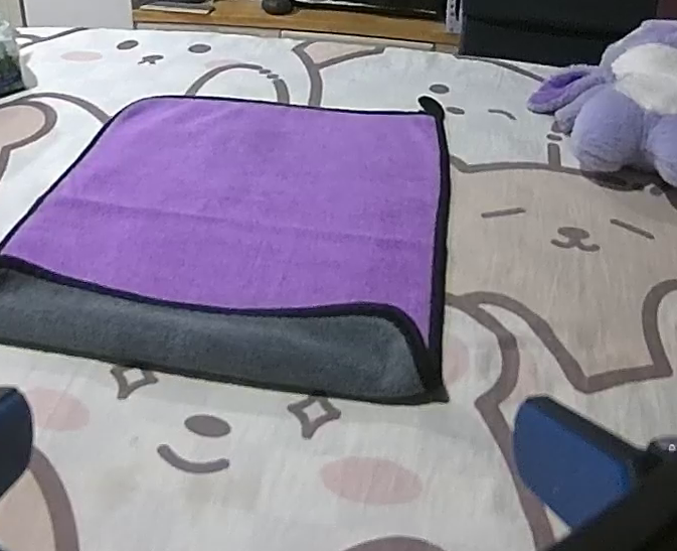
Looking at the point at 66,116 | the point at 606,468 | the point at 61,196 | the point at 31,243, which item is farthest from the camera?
the point at 66,116

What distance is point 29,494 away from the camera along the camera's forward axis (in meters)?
0.338

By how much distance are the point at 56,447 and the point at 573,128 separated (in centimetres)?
46.7

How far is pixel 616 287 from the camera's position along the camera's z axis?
0.486m

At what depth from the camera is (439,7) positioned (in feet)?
7.362

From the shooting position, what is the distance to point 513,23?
133.6cm

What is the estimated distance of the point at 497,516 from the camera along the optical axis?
34.7 centimetres

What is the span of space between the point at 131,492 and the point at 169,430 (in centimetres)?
4.3

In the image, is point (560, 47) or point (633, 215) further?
point (560, 47)

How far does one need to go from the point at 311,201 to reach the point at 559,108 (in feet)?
0.931

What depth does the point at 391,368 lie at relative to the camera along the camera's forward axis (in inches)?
15.76

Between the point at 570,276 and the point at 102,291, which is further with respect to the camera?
the point at 570,276

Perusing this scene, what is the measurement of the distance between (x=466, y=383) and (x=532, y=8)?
109.4 cm

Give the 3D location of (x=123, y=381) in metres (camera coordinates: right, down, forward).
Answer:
(-0.119, 0.060, 0.405)

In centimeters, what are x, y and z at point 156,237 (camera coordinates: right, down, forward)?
(-12.4, -2.6, 50.3)

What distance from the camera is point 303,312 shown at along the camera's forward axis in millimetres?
435

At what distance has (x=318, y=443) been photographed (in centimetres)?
38.0

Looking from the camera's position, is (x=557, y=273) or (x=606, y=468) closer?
(x=606, y=468)

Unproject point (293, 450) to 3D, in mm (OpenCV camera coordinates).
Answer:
(-22, 89, 375)

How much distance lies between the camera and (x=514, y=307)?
0.467m

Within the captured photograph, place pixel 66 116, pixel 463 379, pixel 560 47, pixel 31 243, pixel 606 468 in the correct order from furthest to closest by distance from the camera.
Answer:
1. pixel 560 47
2. pixel 66 116
3. pixel 31 243
4. pixel 463 379
5. pixel 606 468

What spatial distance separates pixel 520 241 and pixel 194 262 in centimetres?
22.8

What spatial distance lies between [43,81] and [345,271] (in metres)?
0.429
